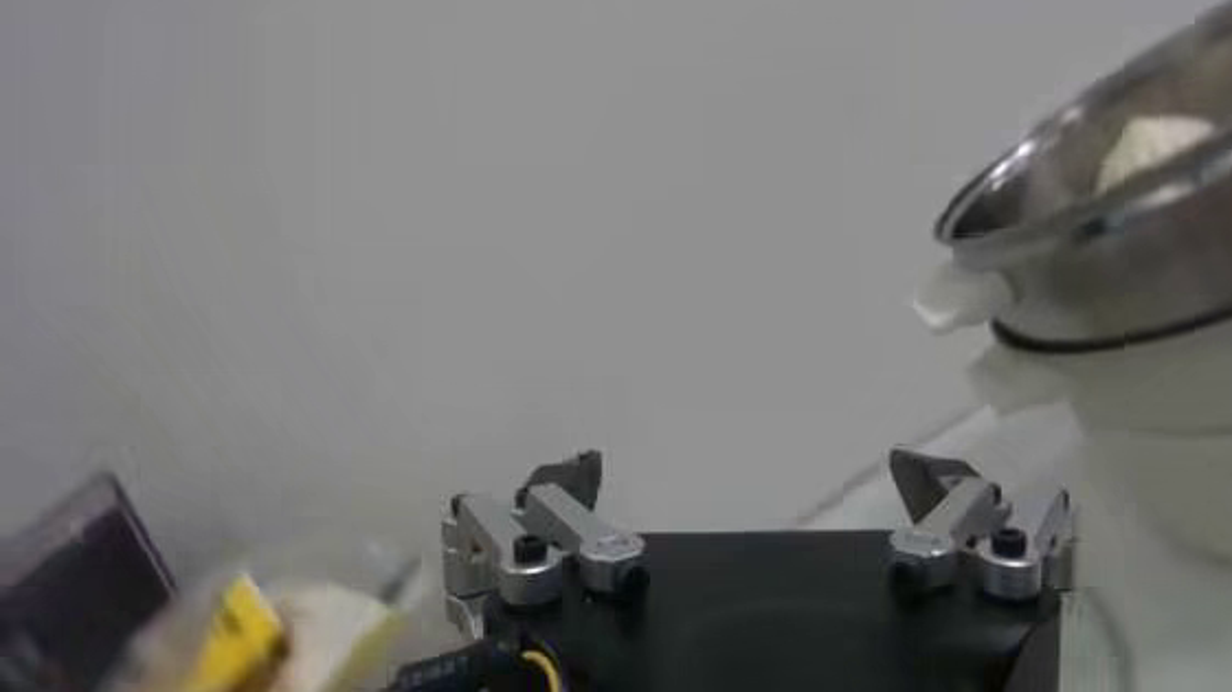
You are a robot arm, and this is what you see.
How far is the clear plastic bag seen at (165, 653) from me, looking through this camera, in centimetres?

47.6 cm

